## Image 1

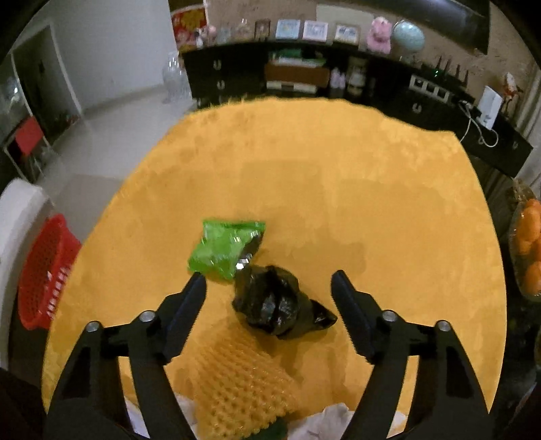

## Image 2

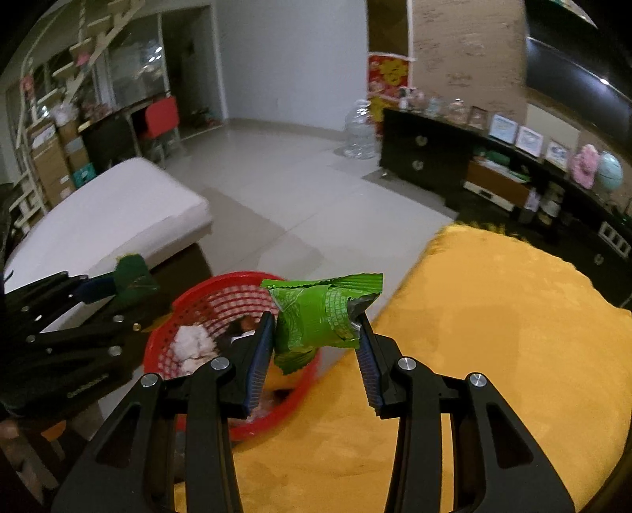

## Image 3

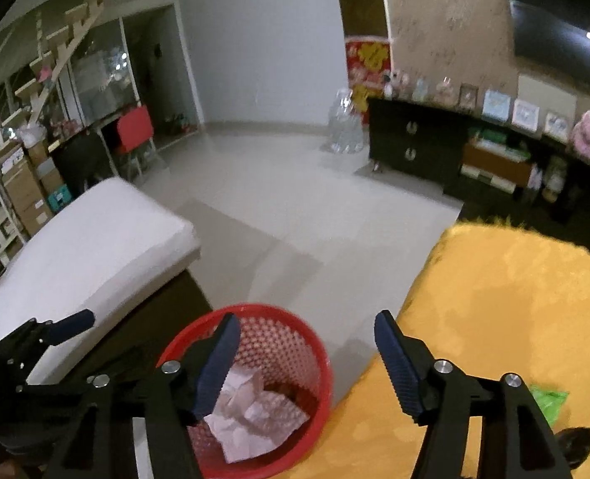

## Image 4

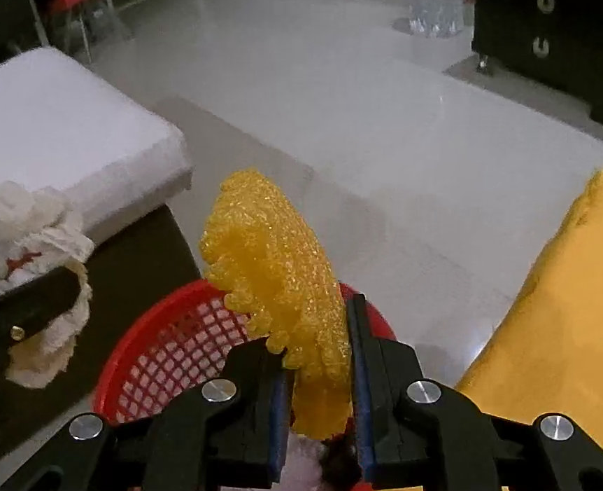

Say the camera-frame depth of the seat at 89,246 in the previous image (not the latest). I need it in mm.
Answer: Relative to the camera, the seat at 89,246 in the previous image (not the latest) sits at a depth of 451 mm.
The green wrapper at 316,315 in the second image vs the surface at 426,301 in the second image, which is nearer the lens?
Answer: For the green wrapper at 316,315 in the second image versus the surface at 426,301 in the second image, closer to the camera is the green wrapper at 316,315 in the second image.
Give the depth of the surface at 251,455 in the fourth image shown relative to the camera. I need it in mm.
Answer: The depth of the surface at 251,455 in the fourth image shown is 67 mm.
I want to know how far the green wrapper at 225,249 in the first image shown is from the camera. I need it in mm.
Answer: The depth of the green wrapper at 225,249 in the first image shown is 168 mm.
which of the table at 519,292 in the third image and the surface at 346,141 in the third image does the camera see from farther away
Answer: Of the two, the table at 519,292 in the third image and the surface at 346,141 in the third image, the farther is the surface at 346,141 in the third image.
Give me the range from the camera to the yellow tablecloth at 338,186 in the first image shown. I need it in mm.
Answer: Measured from the camera, the yellow tablecloth at 338,186 in the first image shown is 225 mm away.
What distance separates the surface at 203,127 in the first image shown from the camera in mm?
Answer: Looking through the camera, the surface at 203,127 in the first image shown is about 313 mm away.
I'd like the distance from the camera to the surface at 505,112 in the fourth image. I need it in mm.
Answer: The camera is separated from the surface at 505,112 in the fourth image by 1097 mm.
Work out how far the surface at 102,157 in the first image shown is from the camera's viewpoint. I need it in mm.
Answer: Looking through the camera, the surface at 102,157 in the first image shown is about 1051 mm away.
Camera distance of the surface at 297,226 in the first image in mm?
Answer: The surface at 297,226 in the first image is at a depth of 199 mm.
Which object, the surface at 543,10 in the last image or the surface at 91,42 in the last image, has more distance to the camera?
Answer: Of the pair the surface at 543,10 in the last image and the surface at 91,42 in the last image, the one farther out is the surface at 91,42 in the last image.
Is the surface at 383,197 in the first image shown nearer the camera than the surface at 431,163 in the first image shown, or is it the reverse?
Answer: In the comparison between the surface at 383,197 in the first image shown and the surface at 431,163 in the first image shown, the closer to the camera is the surface at 383,197 in the first image shown.
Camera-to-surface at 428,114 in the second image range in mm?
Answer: Relative to the camera, the surface at 428,114 in the second image sits at a depth of 1001 mm.
